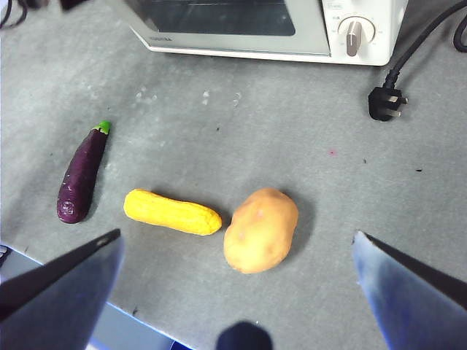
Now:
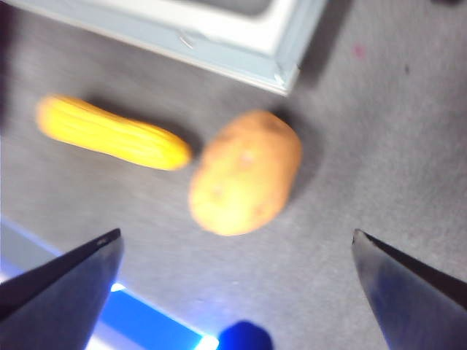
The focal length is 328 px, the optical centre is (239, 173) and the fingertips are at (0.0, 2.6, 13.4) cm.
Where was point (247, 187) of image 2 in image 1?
[261, 231]
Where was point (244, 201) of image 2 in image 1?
[259, 241]
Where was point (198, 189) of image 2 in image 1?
[229, 236]
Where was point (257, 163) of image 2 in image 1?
[267, 216]
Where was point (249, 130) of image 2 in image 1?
[261, 197]
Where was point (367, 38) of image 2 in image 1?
[336, 143]
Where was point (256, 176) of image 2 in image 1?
[266, 223]
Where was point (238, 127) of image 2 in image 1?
[254, 196]
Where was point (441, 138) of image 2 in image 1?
[394, 202]
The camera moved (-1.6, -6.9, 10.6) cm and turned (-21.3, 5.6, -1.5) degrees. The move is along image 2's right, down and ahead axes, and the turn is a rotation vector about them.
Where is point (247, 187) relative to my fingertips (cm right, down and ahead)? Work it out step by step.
In image 1: (261, 231)
Lens distortion: small
With the camera's turn undone = (261, 231) rotated by (21.3, -5.6, 1.5) degrees = (229, 108)
Parallax in y = 108 - 187 = -79 px
Pixels from centre = 108 - 173 = -65 px
Depth = (focal length × move down - pixels from centre × move ahead) / parallax = (328 × (-6.9) - (-65) × 10.6) / (-79) = (-2263.2 - (-689)) / (-79) = -1574.2 / (-79) = 19.9 cm
Right of the camera = (x - centre x) × depth / focal length = (247 - 239) × 19.9 / 328 = 0.5 cm
Down from the camera = (y - centre y) × depth / focal length = (187 - 173) × 19.9 / 328 = 0.8 cm
Offset = (right, down, depth) - fingertips = (0.5, 0.8, 19.9) - (0.0, 2.6, 13.4) = (0.5, -1.8, 6.5) cm
Would the fingertips close on that exact spot? no
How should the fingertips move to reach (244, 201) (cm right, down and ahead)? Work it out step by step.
In image 1: (259, 241)
Lens distortion: small
With the camera's turn undone = (259, 241) rotated by (21.3, -5.6, 1.5) degrees = (226, 118)
Parallax in y = 118 - 201 = -83 px
Pixels from centre = 118 - 173 = -55 px
Depth = (focal length × move down - pixels from centre × move ahead) / parallax = (328 × (-6.9) - (-55) × 10.6) / (-83) = (-2263.2 - (-583)) / (-83) = -1680.2 / (-83) = 20.2 cm
Right of the camera = (x - centre x) × depth / focal length = (244 - 239) × 20.2 / 328 = 0.3 cm
Down from the camera = (y - centre y) × depth / focal length = (201 - 173) × 20.2 / 328 = 1.7 cm
Offset = (right, down, depth) - fingertips = (0.3, 1.7, 20.2) - (0.0, 2.6, 13.4) = (0.3, -0.9, 6.8) cm
Would the fingertips close on that exact spot? no
